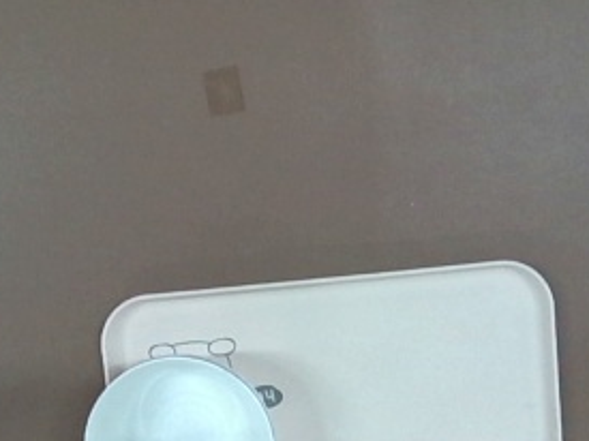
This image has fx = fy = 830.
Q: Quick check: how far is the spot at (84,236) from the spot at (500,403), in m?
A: Around 0.304 meters, point to point.
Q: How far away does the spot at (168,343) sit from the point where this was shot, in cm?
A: Estimated at 56.2 centimeters.
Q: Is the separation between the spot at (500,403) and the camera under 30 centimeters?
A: Nope
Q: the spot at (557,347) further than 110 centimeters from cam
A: Nope
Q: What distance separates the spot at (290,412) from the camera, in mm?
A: The camera is 559 millimeters from the spot at (290,412).
